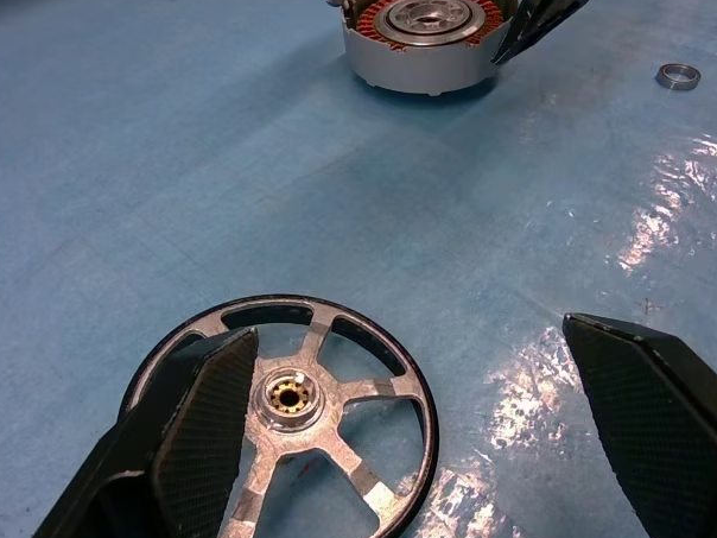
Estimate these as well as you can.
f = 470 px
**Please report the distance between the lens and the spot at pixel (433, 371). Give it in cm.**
It's 15.4 cm away.

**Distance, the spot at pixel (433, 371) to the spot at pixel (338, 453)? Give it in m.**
Close to 0.051 m.

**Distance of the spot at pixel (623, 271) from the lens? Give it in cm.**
Depth: 17.2 cm.

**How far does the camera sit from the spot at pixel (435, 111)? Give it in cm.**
Estimated at 23.8 cm.

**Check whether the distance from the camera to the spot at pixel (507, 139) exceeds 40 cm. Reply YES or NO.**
NO

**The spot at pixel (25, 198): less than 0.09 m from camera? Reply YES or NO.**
NO

